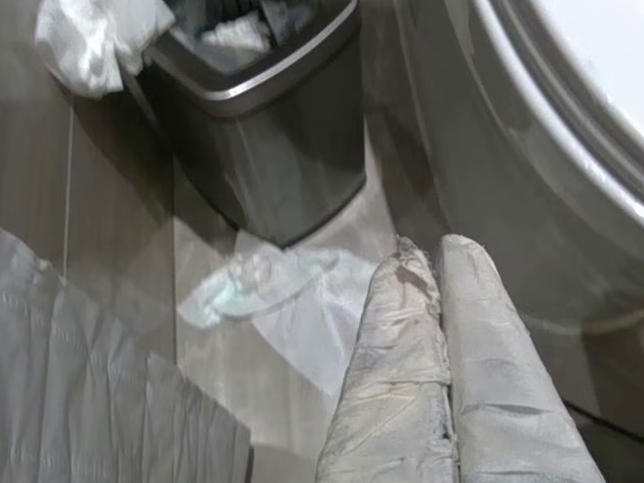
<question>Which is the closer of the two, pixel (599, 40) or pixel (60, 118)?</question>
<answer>pixel (599, 40)</answer>
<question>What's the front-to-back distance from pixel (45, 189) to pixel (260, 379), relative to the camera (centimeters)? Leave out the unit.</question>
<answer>23.5</answer>
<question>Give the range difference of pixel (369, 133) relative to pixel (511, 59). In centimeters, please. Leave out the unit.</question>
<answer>48.7</answer>
